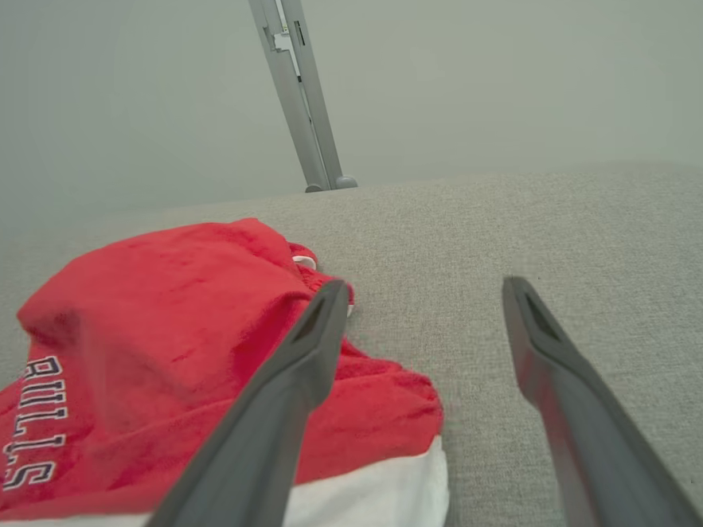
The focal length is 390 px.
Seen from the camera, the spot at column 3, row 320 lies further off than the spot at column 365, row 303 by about 3.0 in.
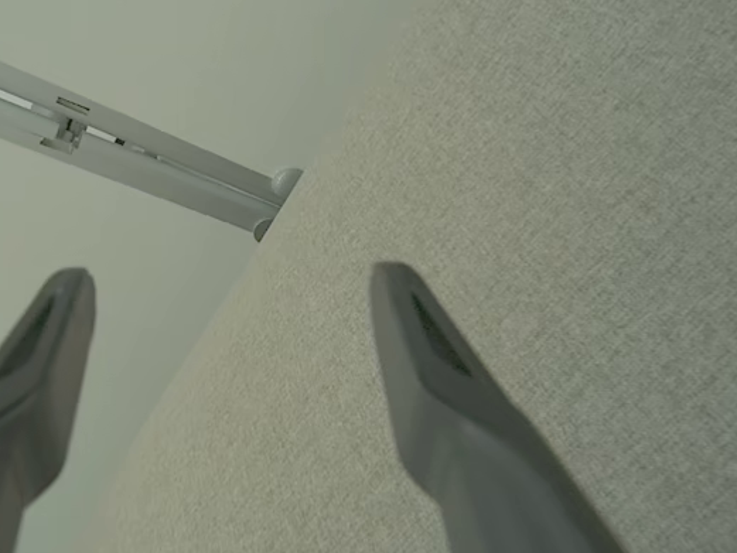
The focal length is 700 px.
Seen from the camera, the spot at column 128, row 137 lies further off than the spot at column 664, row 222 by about 19.2 in.
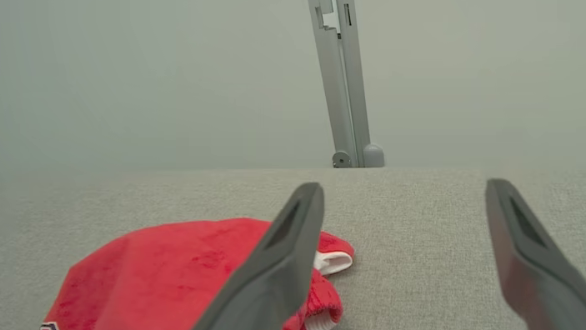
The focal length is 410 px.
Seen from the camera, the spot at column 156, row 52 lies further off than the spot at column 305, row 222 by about 28.2 in.
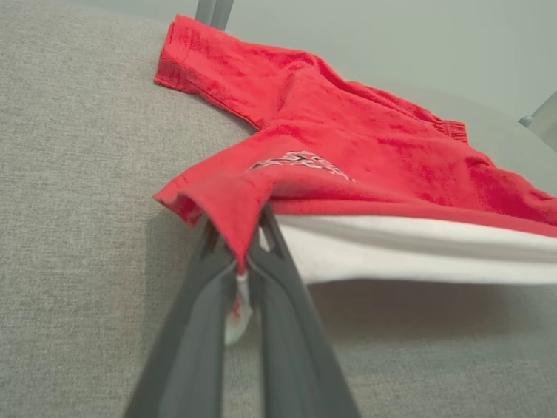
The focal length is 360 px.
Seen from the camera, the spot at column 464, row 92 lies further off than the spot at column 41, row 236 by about 32.8 in.
